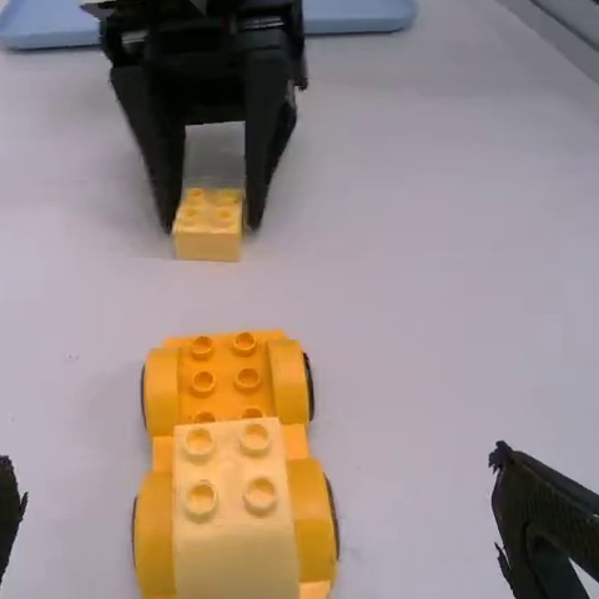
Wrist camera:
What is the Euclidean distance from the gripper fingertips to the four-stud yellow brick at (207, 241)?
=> 160 millimetres
